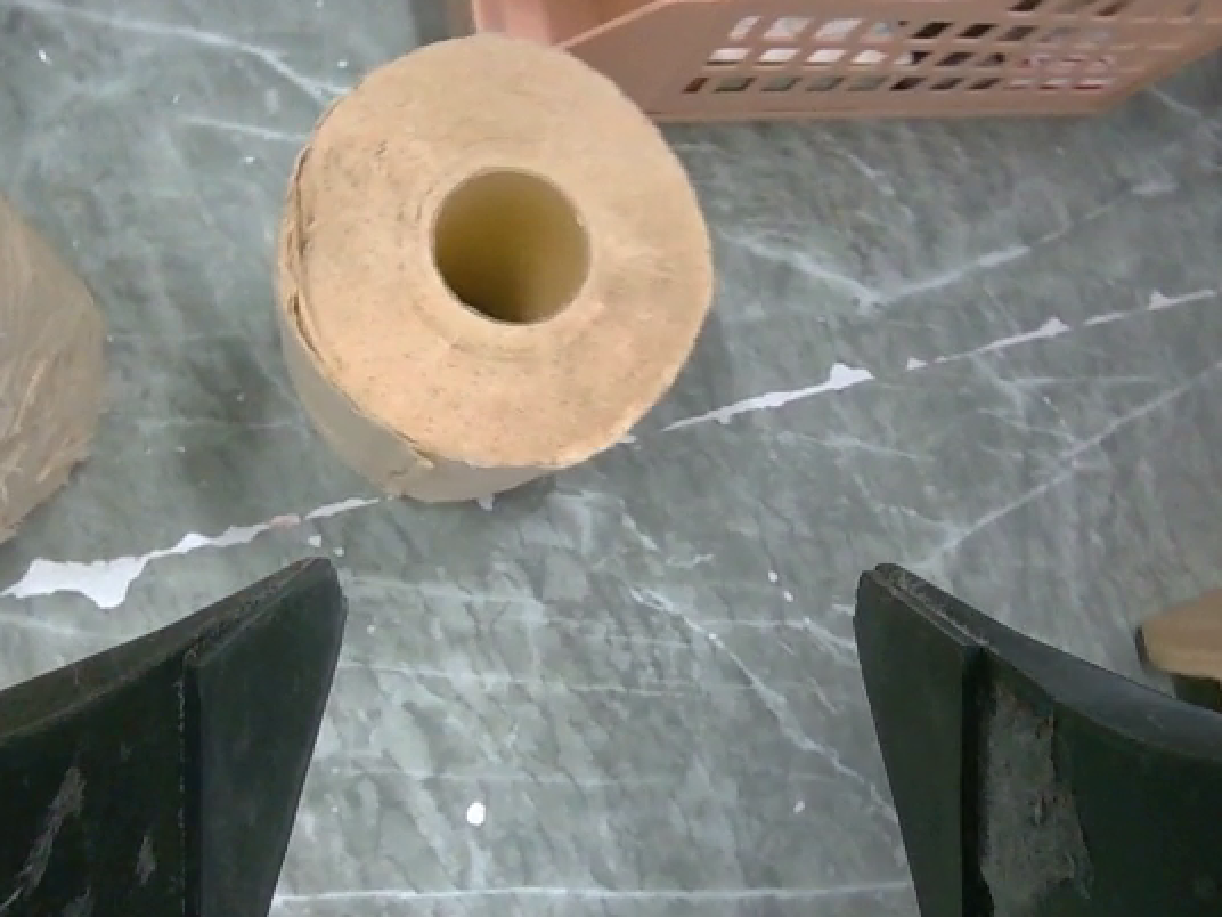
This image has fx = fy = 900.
The width across the tan paper towel roll at (x=495, y=286) works out to 0.114 m.
As far as I can tell, the tan paper towel roll at (x=495, y=286) is 0.265 m from the camera.
